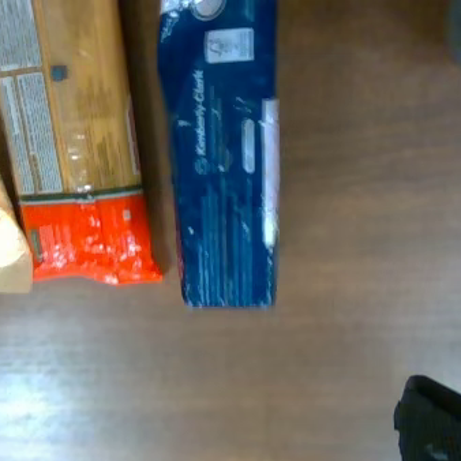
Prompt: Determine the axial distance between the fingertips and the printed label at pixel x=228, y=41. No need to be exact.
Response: ~16 centimetres

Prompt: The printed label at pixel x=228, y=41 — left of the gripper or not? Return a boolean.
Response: false

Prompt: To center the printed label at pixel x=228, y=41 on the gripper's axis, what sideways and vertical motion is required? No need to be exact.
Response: 2 centimetres right, 7 centimetres up

